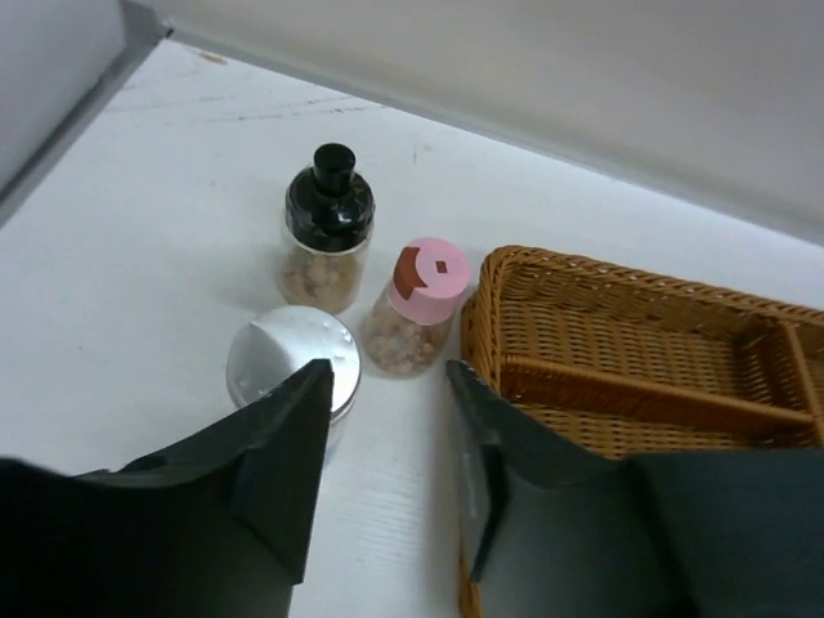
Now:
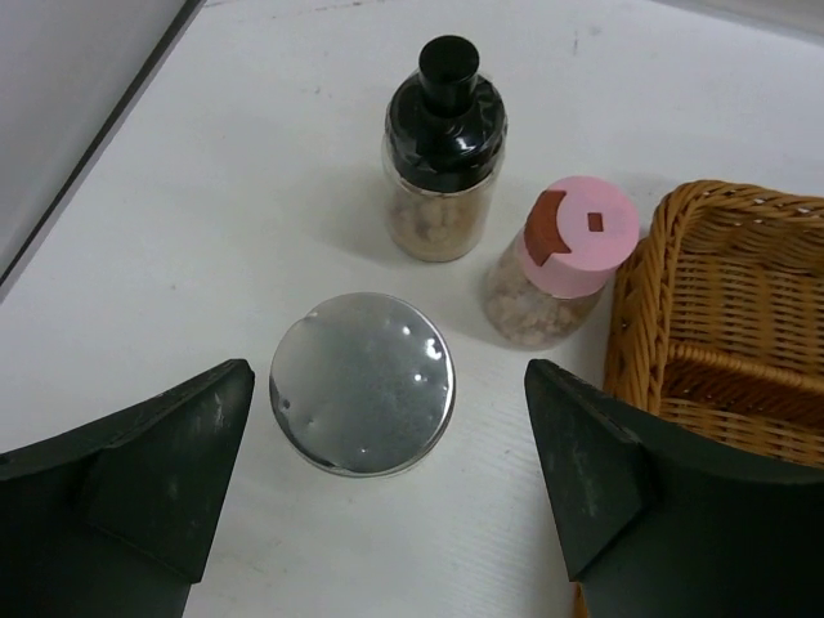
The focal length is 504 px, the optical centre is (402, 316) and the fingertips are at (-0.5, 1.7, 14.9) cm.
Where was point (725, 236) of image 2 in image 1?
[530, 285]
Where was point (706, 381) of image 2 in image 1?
[530, 388]
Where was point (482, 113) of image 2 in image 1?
[356, 197]
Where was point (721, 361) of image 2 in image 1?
[538, 364]
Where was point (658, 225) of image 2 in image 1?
[484, 276]
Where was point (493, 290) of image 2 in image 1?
[371, 333]
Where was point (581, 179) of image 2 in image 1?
[429, 239]
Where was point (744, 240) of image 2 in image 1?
[543, 287]
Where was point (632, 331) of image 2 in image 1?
[476, 352]
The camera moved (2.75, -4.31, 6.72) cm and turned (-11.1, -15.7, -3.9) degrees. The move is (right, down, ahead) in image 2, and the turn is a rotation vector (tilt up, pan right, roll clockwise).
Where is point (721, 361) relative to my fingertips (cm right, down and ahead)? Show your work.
Match in image 1: (538, 364)
Lens distortion: small
Corrected for the turn = (538, 364) rotated by (11.1, 15.7, 3.9) degrees = (702, 281)
Disparity in y = 281 − 361 = -80 px
Pixels from centre = 281 − 316 = -35 px
Depth = (focal length × move down − pixels from centre × move ahead) / disparity = (504 × (-4.31) − (-35) × 6.72) / (-80) = (-2172.24 − (-235.2)) / (-80) = -1937.04 / (-80) = 24.2 cm
Right of the camera ≈ 15.5 cm
Down from the camera ≈ 2.2 cm
From the fingertips = (right, down, depth) − fingertips = (15.5, 2.2, 24.2) − (-0.5, 1.7, 14.9) = (16.0, 0.5, 9.3) cm
Between the fingers? no
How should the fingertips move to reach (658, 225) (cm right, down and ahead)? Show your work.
Match in image 1: (484, 276)
Lens distortion: small
Corrected for the turn = (484, 276) rotated by (11.1, 15.7, 3.9) degrees = (649, 178)
Disparity in y = 178 − 225 = -47 px
Pixels from centre = 178 − 316 = -138 px
Depth = (focal length × move down − pixels from centre × move ahead) / disparity = (504 × (-4.31) − (-138) × 6.72) / (-47) = (-2172.24 − (-927.36)) / (-47) = -1244.88 / (-47) = 26.5 cm
Right of the camera ≈ 13.7 cm
Down from the camera ≈ -4.8 cm
From the fingertips = (right, down, depth) − fingertips = (13.7, -4.8, 26.5) − (-0.5, 1.7, 14.9) = (14.2, -6.5, 11.6) cm
Between the fingers? no
